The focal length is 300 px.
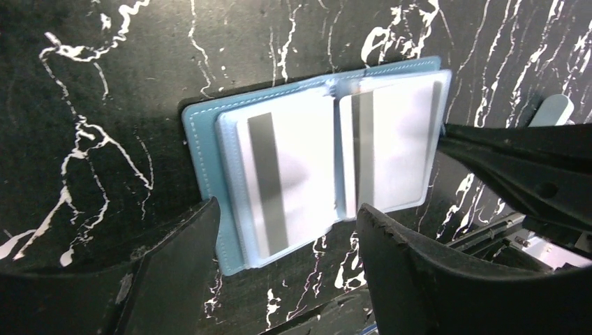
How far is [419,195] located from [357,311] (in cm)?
15.8

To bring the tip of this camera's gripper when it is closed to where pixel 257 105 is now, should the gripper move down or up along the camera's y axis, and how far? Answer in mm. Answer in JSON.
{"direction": "up", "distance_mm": 48}

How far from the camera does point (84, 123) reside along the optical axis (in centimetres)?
11.5

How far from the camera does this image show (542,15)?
0.800ft

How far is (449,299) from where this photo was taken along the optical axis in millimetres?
63

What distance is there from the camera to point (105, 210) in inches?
5.24

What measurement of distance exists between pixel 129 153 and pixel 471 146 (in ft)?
0.610

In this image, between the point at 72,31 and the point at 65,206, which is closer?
the point at 72,31

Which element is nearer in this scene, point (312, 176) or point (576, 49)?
point (312, 176)

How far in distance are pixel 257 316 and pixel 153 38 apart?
0.628 ft

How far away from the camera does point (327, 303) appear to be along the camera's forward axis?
26.6 cm

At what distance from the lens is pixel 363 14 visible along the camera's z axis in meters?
0.158

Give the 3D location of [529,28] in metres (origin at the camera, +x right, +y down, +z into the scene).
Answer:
(0.195, -0.115, 0.243)

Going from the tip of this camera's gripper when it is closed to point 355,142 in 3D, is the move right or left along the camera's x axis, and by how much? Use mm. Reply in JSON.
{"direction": "right", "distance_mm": 39}

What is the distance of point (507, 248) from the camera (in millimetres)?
401

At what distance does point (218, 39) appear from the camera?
0.127 meters

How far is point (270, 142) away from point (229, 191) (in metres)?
0.033

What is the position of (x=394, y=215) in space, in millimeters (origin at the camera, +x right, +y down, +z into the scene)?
(88, 38, 256)

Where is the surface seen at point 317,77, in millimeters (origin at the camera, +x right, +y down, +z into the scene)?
(14, -49, 160)

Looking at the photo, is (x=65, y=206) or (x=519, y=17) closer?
(x=65, y=206)

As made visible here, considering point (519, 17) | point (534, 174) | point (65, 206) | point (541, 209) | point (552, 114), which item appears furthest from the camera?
point (552, 114)

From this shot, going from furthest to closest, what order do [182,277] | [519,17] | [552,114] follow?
1. [552,114]
2. [519,17]
3. [182,277]

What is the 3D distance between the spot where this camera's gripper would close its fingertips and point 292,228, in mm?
34

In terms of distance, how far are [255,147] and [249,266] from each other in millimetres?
76

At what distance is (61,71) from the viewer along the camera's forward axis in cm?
10.5

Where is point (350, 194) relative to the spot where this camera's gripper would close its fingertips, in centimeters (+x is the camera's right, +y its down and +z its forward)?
(4.0, -0.3, 3.9)

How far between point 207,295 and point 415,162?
6.08 inches
